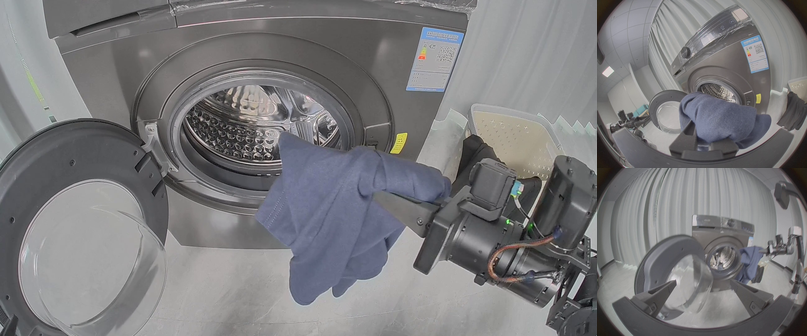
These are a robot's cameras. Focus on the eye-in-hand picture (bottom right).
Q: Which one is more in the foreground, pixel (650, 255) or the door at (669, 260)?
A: Pixel (650, 255).
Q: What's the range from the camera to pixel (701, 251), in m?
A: ~0.342 metres.
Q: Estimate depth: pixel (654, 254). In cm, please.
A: ~11.2 centimetres.
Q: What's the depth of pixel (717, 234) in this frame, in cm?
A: ~41.3 centimetres.
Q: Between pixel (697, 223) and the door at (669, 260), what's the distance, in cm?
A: ~32.6 centimetres.
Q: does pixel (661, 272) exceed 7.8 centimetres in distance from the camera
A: Yes.
